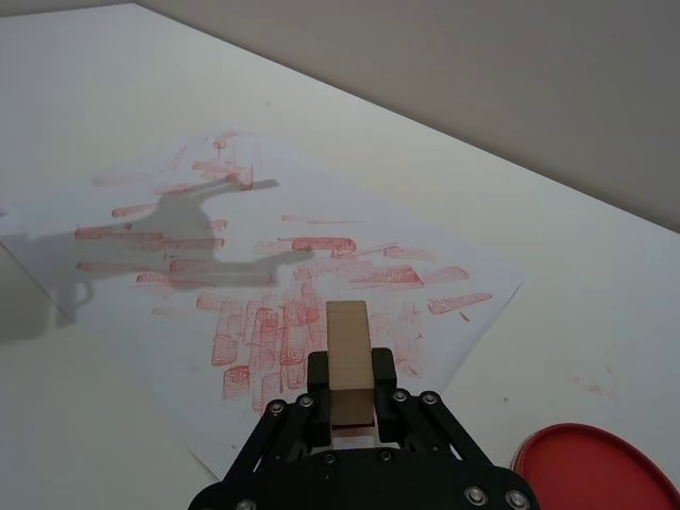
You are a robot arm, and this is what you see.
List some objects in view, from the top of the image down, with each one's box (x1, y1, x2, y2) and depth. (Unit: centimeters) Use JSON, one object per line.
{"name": "white paper sheet", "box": [0, 131, 522, 476], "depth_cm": 24.9}
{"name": "red round ink pad", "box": [513, 423, 680, 510], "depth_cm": 16.7}

